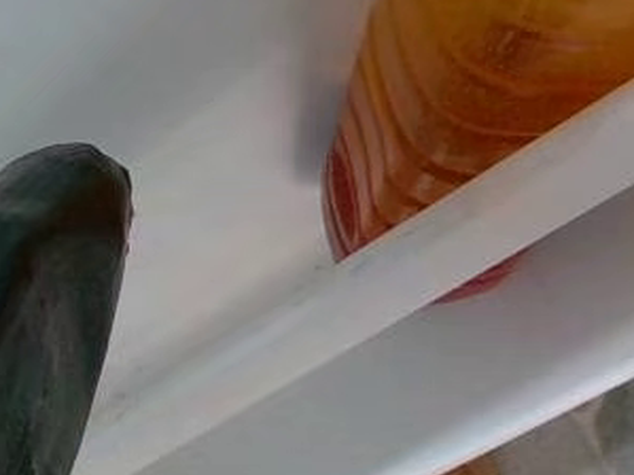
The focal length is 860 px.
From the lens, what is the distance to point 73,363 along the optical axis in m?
0.08

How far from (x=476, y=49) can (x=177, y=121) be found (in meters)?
0.12

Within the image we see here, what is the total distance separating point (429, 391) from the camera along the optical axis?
0.840 feet

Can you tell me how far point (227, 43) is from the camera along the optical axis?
225mm

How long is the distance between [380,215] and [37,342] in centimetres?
15.3

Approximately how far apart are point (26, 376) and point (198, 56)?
16.7 centimetres

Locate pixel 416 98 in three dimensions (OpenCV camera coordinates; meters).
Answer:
(0.020, -0.028, 0.169)

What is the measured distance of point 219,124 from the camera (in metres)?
0.25

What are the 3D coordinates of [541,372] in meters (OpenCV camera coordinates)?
(0.061, 0.036, 0.237)

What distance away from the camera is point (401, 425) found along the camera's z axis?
26.2cm

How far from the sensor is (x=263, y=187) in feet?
0.93

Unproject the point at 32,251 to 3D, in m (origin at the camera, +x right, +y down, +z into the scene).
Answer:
(-0.024, 0.001, 0.073)

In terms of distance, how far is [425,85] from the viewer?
16.3 cm

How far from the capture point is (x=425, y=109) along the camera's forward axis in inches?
6.60

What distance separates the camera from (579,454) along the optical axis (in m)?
0.55

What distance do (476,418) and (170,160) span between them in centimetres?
11.6

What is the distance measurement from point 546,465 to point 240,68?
0.42 meters

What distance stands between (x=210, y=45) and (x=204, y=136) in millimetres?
37
